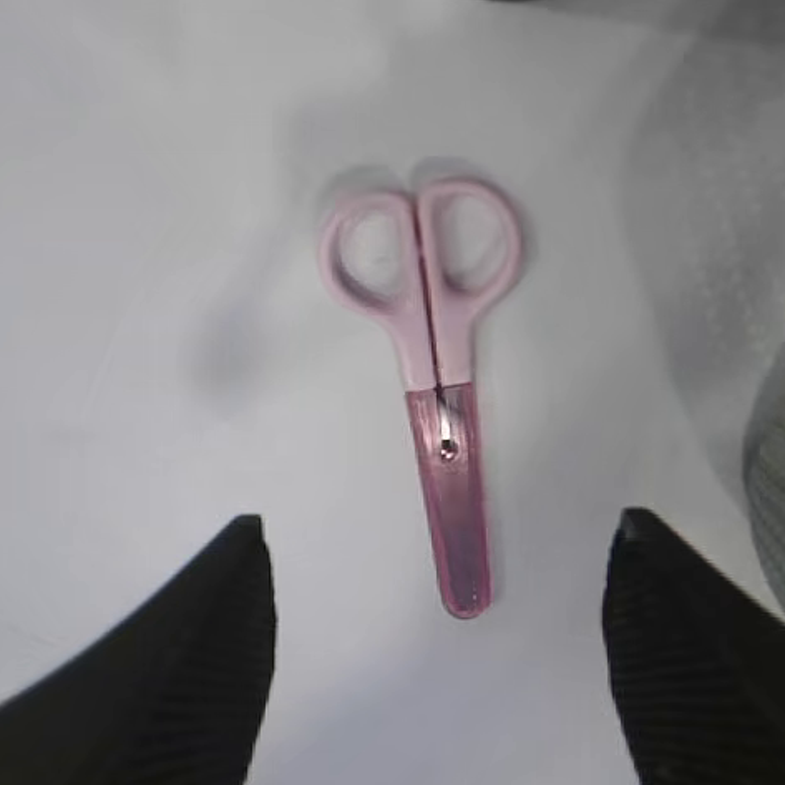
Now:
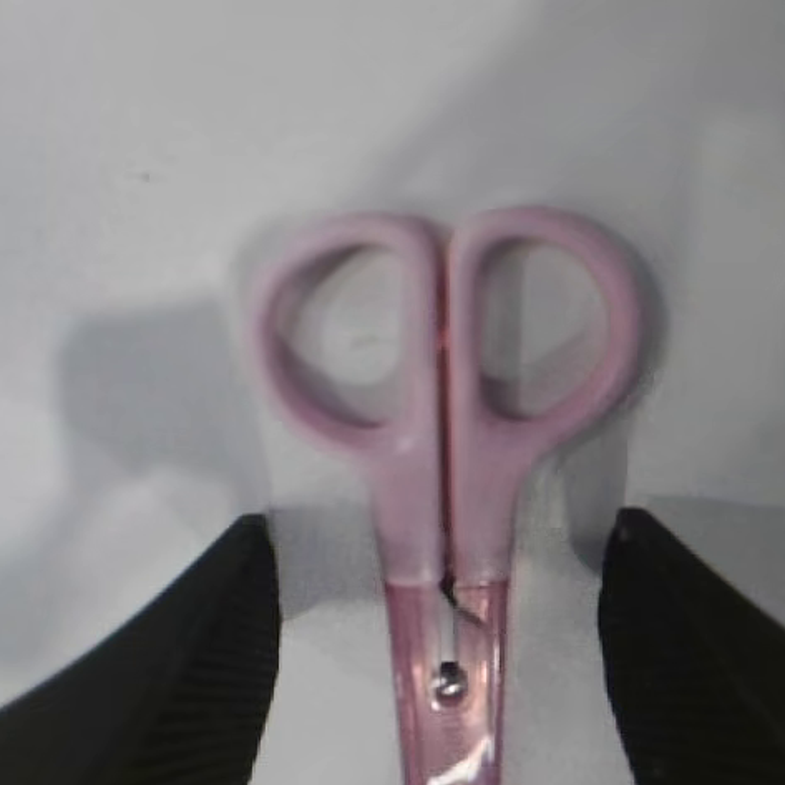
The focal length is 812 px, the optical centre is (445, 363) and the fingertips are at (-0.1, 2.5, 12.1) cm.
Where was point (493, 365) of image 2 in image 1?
[449, 268]
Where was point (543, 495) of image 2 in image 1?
[486, 338]
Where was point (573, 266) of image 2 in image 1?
[484, 209]
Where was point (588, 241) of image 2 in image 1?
[491, 193]
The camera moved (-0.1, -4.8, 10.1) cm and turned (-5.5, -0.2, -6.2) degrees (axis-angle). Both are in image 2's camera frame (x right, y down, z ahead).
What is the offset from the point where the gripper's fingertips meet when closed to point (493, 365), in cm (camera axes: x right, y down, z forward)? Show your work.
Match in image 1: (449, 268)
Lens distortion: small
Corrected for the turn = (449, 268) rotated by (5.5, 0.2, 6.2) degrees = (467, 189)
Parallax in y = 189 - 365 = -176 px
Pixels from centre = 189 - 363 = -174 px
Depth = (focal length × move down - pixels from centre × move ahead) / parallax = (812 × (-4.8) - (-174) × 10.1) / (-176) = (-3897.6 - (-1757.4)) / (-176) = -2140.2 / (-176) = 12.2 cm
Right of the camera = (x - centre x) × depth / focal length = (493 - 445) × 12.2 / 812 = 0.7 cm
Down from the camera = (y - centre y) × depth / focal length = (365 - 363) × 12.2 / 812 = 0.0 cm
Offset = (right, down, depth) - fingertips = (0.7, 0.0, 12.2) - (-0.1, 2.5, 12.1) = (0.8, -2.5, 0.1) cm
Between the fingers? no
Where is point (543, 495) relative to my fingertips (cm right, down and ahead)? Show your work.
Match in image 1: (486, 338)
Lens distortion: small
Corrected for the turn = (486, 338) rotated by (5.5, 0.2, 6.2) degrees = (496, 264)
Parallax in y = 264 - 495 = -231 px
Pixels from centre = 264 - 363 = -99 px
Depth = (focal length × move down - pixels from centre × move ahead) / parallax = (812 × (-4.8) - (-99) × 10.1) / (-231) = (-3897.6 - (-999.9)) / (-231) = -2897.7 / (-231) = 12.5 cm
Right of the camera = (x - centre x) × depth / focal length = (543 - 445) × 12.5 / 812 = 1.5 cm
Down from the camera = (y - centre y) × depth / focal length = (495 - 363) × 12.5 / 812 = 2.0 cm
Offset = (right, down, depth) - fingertips = (1.5, 2.0, 12.5) - (-0.1, 2.5, 12.1) = (1.6, -0.5, 0.4) cm
Between the fingers? maybe
